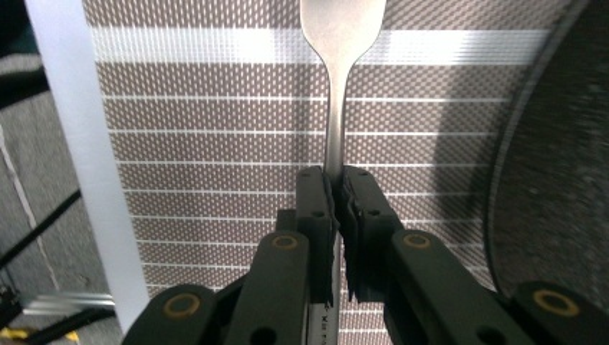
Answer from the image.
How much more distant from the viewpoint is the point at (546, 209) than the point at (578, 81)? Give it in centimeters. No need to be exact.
2cm.
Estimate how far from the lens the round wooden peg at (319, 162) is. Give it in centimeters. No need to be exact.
Not visible.
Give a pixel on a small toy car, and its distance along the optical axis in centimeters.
Can't see any small toy car.
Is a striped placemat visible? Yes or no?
Yes.
